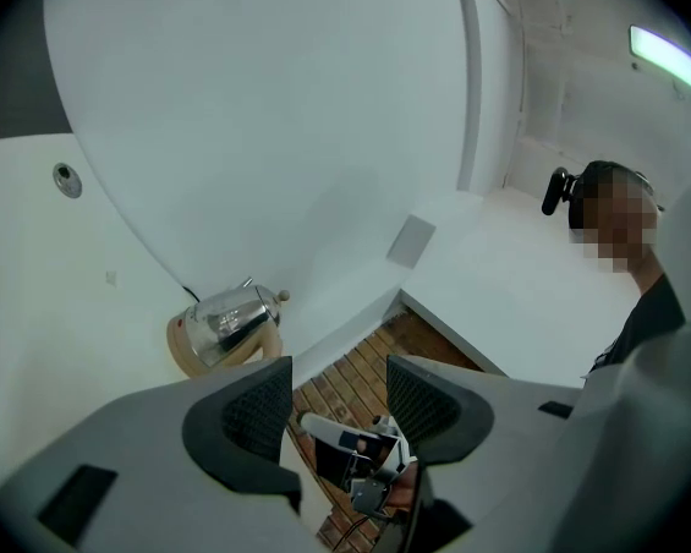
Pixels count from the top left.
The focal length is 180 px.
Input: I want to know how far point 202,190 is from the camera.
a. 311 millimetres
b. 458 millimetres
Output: a.
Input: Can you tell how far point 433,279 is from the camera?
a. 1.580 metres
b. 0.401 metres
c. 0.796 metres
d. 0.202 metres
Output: c.
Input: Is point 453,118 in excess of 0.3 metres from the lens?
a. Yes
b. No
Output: a.
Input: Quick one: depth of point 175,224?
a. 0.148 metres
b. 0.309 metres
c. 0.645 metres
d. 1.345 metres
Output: b.
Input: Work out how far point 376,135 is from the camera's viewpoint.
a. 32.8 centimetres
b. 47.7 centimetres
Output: b.
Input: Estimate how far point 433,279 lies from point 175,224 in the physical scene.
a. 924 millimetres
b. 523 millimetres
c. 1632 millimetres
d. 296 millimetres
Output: a.
